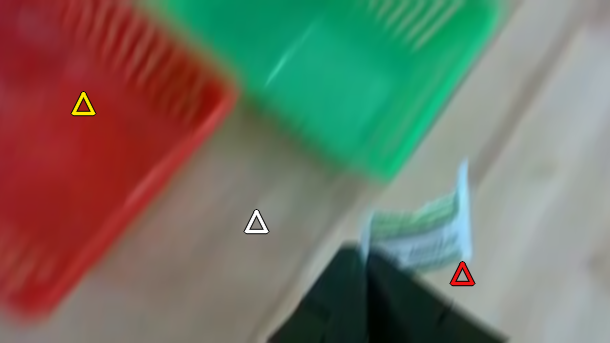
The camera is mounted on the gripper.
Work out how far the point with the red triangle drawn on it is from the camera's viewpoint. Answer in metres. 0.247m, roughly.
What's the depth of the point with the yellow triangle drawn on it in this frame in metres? About 0.218m from the camera.
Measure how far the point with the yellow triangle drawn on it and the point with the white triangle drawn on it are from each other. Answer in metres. Around 0.100m, point to point.
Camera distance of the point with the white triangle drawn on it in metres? That's 0.228m.
